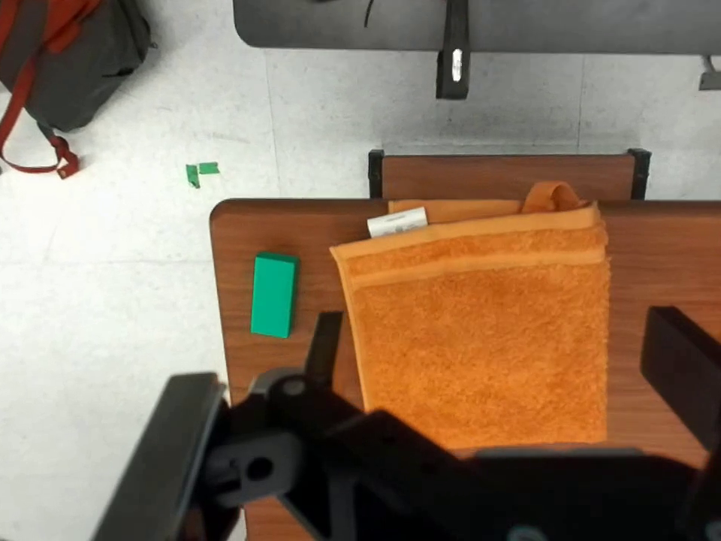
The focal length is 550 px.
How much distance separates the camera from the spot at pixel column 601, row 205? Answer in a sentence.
From the lens, the spot at pixel column 601, row 205 is about 14.9 inches away.
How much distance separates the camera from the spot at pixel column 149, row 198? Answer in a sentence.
From the lens, the spot at pixel column 149, row 198 is about 50.2 inches away.
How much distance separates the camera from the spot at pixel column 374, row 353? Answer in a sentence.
From the lens, the spot at pixel column 374, row 353 is about 15.8 inches away.
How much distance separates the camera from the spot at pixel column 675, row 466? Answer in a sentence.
From the lens, the spot at pixel column 675, row 466 is about 3.6 inches away.
